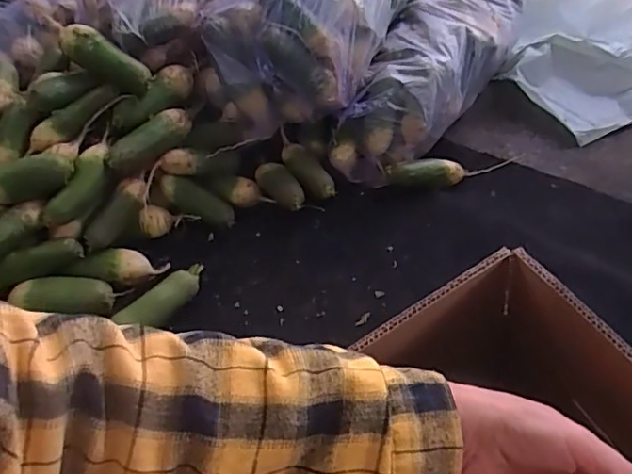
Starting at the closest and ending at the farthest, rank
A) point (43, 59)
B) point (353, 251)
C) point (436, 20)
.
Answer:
1. point (353, 251)
2. point (436, 20)
3. point (43, 59)

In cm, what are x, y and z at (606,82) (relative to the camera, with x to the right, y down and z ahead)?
(67.9, -36.1, 124.4)

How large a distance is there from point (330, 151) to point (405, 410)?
2.905 feet

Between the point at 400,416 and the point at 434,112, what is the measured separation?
0.863 m

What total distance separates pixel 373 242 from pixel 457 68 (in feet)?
1.393

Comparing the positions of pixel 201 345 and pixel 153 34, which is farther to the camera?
pixel 153 34

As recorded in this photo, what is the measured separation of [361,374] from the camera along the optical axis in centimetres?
29.5

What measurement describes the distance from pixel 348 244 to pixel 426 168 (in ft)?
0.743

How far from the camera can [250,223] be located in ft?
3.584

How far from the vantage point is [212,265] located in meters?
1.063

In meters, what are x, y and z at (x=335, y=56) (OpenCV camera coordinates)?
(0.037, -0.333, 1.004)

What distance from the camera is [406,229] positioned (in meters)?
1.022

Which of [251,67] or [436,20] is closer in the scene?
[251,67]

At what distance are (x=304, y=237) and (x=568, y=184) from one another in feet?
1.832

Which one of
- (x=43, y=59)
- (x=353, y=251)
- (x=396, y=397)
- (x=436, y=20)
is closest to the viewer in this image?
(x=396, y=397)

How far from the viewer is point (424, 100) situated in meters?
1.036

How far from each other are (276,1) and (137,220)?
47.8 centimetres

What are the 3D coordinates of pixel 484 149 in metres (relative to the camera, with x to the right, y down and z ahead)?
(0.374, -0.194, 1.195)

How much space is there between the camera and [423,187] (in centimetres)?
109.0

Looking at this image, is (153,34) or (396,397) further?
(153,34)

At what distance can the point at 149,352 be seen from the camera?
0.937 ft

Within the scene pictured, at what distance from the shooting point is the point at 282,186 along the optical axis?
1.094 metres

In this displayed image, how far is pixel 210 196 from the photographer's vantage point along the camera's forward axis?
1.109 m
